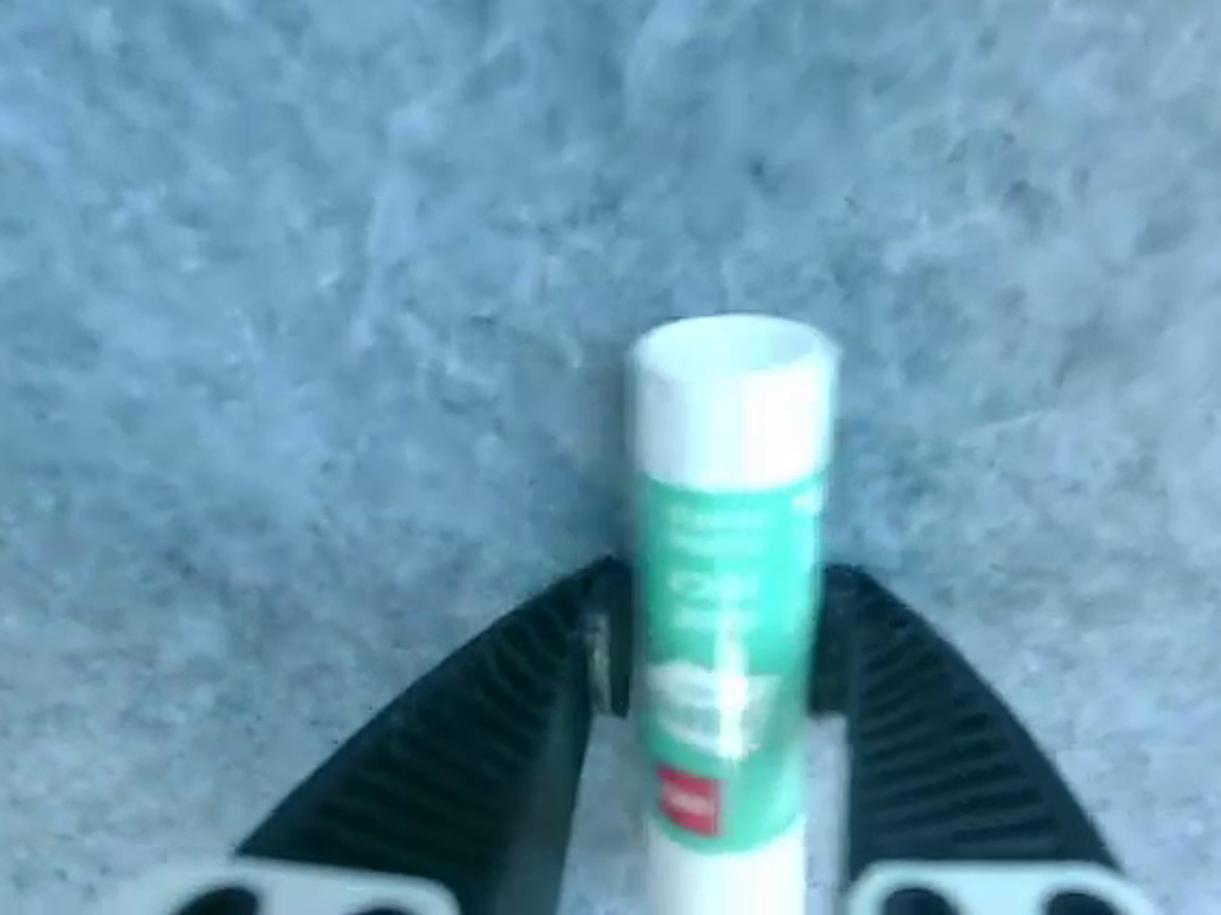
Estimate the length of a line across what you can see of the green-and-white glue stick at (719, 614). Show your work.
True span ≈ 1.9 cm
Opposite edges: (642, 614), (815, 614)
Span in the image = 815 − 642 = 173 px
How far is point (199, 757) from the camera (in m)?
0.131
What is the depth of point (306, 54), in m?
0.096
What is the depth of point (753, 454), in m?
0.092
